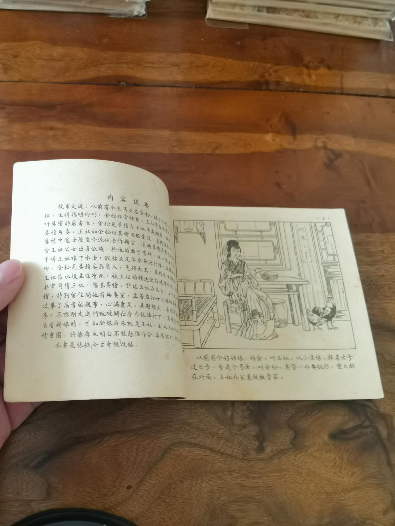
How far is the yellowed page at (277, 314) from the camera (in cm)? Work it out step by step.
Endpoints: (179, 307), (366, 307)
Physical size ≈ 11.6 cm
Size in the image = 366 - 179 = 187 px
Focal length ≈ 410 px
Depth = focal length · physical size / size in the image = 410 · 11.6 / 187 = 25.4 cm
